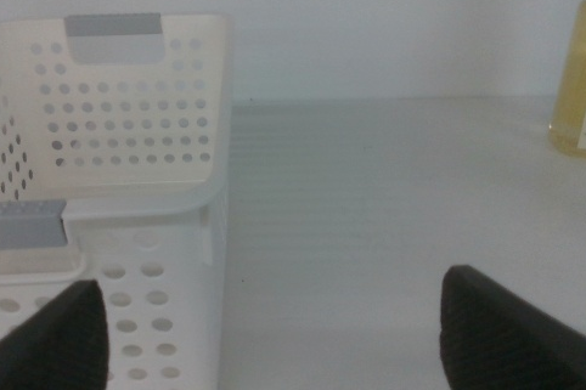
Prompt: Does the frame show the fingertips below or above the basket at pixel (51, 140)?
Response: below

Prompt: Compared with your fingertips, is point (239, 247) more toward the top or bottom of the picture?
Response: top

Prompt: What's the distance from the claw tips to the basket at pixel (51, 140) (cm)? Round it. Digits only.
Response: 40

